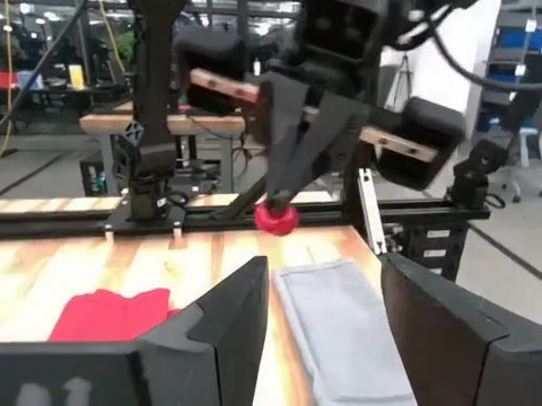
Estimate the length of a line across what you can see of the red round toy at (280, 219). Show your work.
Real span: about 2.5 cm
Edges: (255, 216), (297, 222)
Span in pixels = sqrt((297 - 255)^2 + (222 - 216)^2) = 42 px
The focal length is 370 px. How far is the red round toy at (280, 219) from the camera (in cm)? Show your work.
Depth = focal length * real span / span in pixels = 370 * 2.5 / 42 = 22.0 cm
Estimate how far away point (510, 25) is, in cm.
396.0
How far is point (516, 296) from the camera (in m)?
1.943
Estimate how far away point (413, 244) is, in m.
0.700
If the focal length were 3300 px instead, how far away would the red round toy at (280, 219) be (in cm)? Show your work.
Depth = focal length * real span / span in pixels = 3300 * 2.5 / 42 = 196.4 cm
